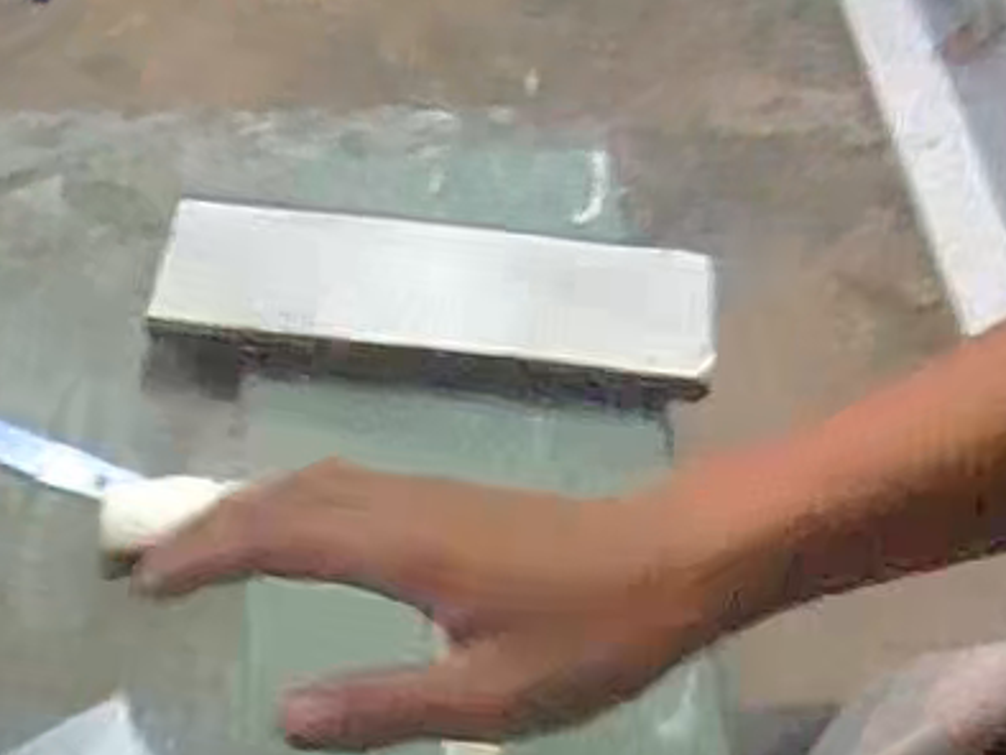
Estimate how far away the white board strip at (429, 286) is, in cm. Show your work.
Endpoints: (158, 267), (714, 330)
True size ≈ 24.4 cm
Size in the image = √((714 − 158)² + (330 − 267)²) = 560 px
Focal length ≈ 1460 px
Distance = focal length × true size ÷ size in the image = 1460 × 24.4 ÷ 560 = 63.6 cm
